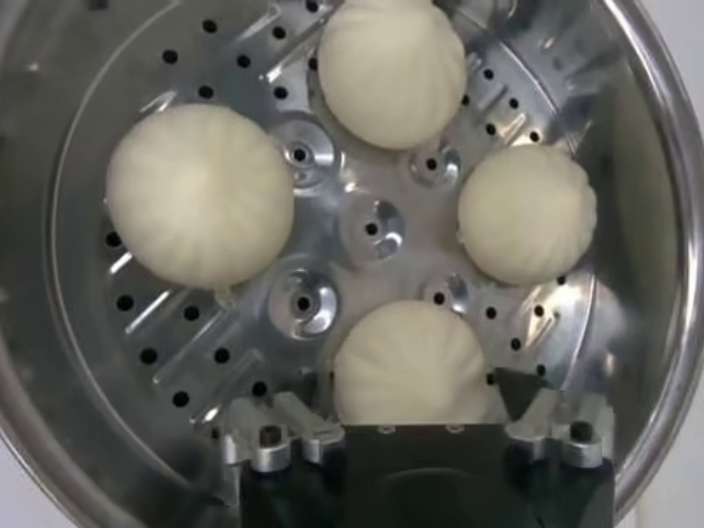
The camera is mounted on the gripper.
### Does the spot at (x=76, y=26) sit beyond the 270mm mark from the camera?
No.

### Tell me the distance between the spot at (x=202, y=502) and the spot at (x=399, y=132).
Estimated: 18.3cm.

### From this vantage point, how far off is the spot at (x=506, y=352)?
Its depth is about 25.3cm.

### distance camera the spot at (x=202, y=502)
Maybe 19.3cm.

